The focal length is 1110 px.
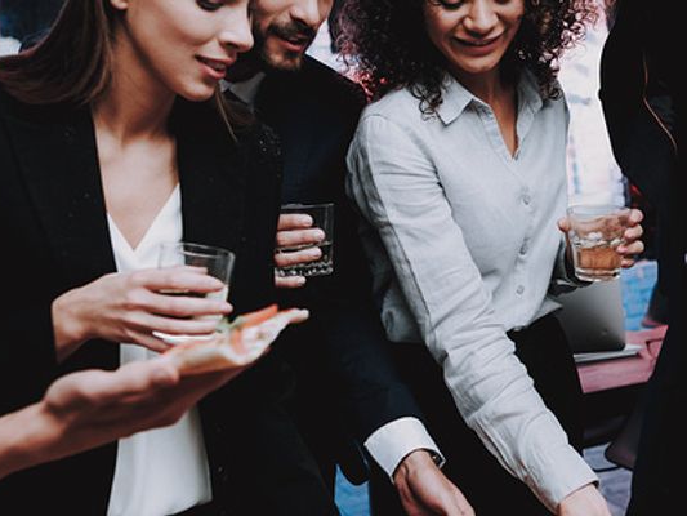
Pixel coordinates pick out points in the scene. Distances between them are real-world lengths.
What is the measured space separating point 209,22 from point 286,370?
0.54 metres

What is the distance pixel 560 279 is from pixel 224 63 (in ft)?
2.89

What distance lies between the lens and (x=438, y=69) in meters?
1.97

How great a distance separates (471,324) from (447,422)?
0.27 meters

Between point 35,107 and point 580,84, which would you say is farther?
point 580,84

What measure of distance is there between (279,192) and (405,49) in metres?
0.53

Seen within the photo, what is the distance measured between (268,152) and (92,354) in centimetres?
41

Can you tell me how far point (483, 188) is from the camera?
193cm

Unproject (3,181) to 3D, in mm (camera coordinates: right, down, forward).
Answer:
(-401, -91, 1335)

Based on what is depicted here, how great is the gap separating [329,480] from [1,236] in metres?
0.93

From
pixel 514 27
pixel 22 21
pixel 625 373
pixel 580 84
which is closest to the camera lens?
pixel 514 27

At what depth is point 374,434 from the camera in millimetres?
1809

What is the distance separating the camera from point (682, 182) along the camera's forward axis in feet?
6.98

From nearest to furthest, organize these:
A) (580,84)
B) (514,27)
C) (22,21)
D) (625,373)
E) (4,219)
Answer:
(4,219) → (514,27) → (625,373) → (22,21) → (580,84)

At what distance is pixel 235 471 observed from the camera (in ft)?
5.01

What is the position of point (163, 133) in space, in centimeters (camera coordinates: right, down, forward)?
(-25, -17, 155)

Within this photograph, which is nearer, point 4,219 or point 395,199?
point 4,219

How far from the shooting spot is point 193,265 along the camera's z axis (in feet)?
4.10

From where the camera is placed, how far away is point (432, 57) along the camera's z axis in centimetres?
199

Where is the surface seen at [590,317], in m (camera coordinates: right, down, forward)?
(0.72, 0.17, 3.17)

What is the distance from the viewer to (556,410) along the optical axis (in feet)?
6.83

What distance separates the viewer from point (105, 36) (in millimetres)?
1463

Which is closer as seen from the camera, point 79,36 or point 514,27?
point 79,36
